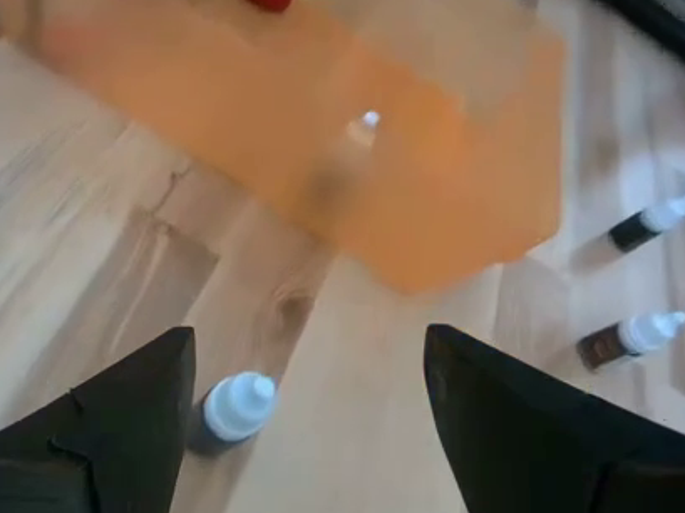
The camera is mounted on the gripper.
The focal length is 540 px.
- width (the white cap at (240, 401)) (cm): 1.8
- the white cap at (240, 401) distance to camera (cm): 15.2
